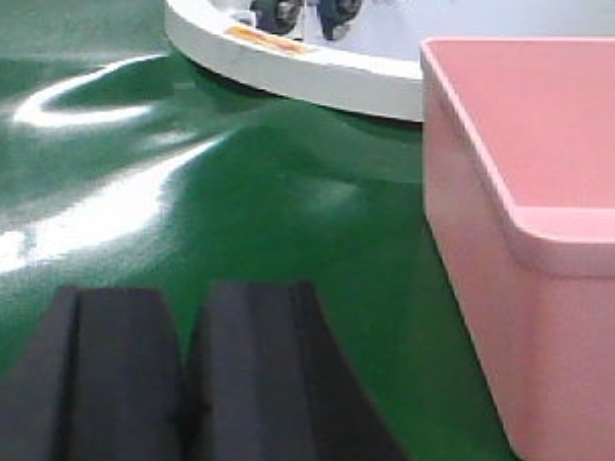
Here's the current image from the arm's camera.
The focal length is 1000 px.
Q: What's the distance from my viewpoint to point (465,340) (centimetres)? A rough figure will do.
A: around 46 cm
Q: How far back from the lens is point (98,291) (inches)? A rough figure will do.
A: around 4 in
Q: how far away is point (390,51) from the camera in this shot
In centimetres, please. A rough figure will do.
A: around 121 cm
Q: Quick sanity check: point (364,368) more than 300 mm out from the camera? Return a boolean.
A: true
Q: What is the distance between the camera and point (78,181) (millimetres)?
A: around 588 mm
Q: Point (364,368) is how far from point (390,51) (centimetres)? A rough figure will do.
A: around 82 cm
